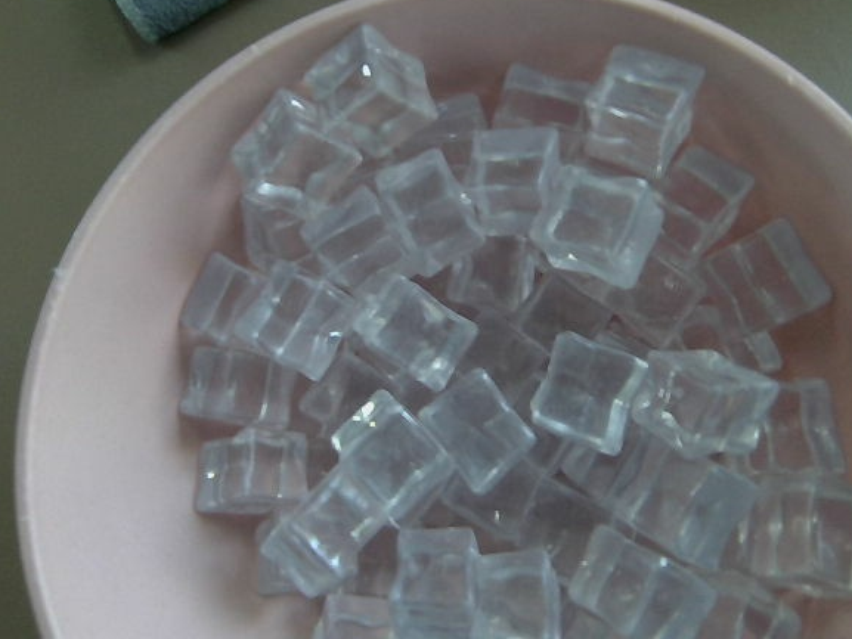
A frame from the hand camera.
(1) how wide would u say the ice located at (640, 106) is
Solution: 2.6 cm
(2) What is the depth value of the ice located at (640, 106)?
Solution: 16.5 cm
